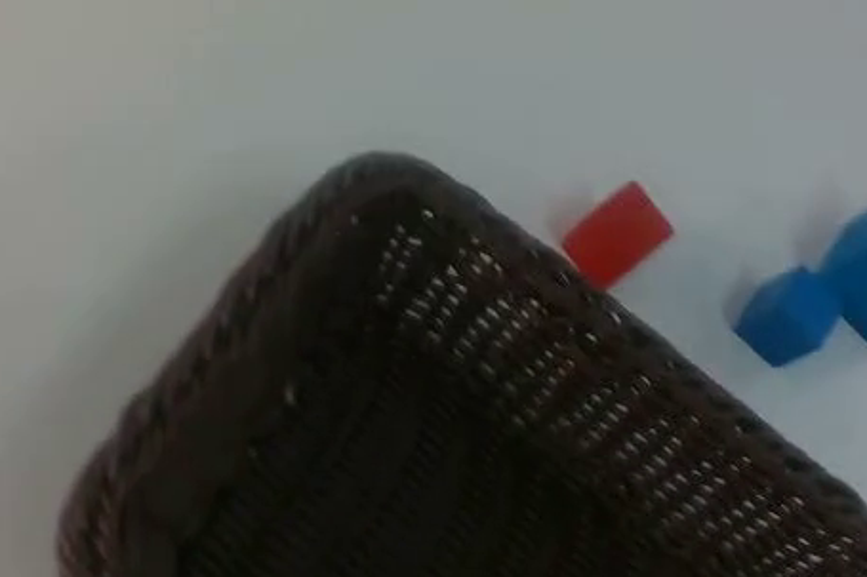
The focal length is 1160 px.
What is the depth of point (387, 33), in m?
0.493
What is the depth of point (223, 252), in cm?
42.5
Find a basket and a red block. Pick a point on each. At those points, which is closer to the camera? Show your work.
Basket: pixel (422, 486), depth: about 42.2 cm
Red block: pixel (625, 225), depth: about 47.7 cm
Comparison: 42.2 < 47.7
Answer: basket
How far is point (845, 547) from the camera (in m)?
0.417
